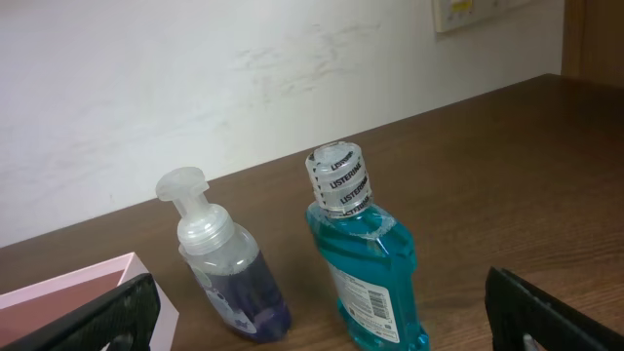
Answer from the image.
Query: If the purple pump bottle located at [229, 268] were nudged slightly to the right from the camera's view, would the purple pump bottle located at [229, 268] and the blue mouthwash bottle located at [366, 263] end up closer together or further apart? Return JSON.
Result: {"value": "closer together"}
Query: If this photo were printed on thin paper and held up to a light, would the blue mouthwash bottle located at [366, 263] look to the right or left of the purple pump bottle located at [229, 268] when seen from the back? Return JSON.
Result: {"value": "left"}
